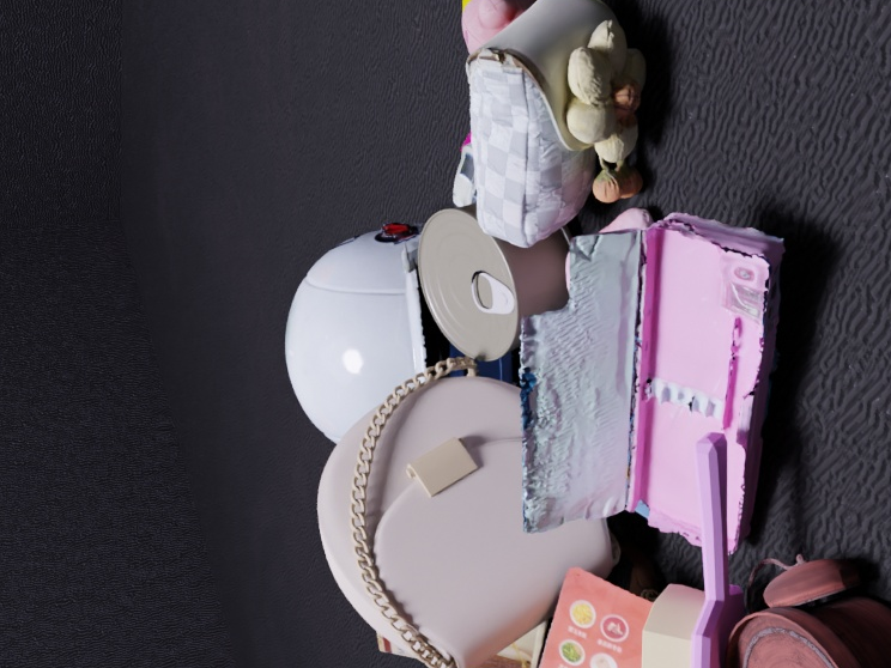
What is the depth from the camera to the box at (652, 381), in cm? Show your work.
Edge pixels: (695, 215), (695, 546)
True span across the view ≈ 21.0 cm
Span in pixels = 546 - 215 = 331 px
Focal length ≈ 1100 px
Depth = focal length · true span / span in pixels = 1100 · 21.0 / 331 = 69.8 cm
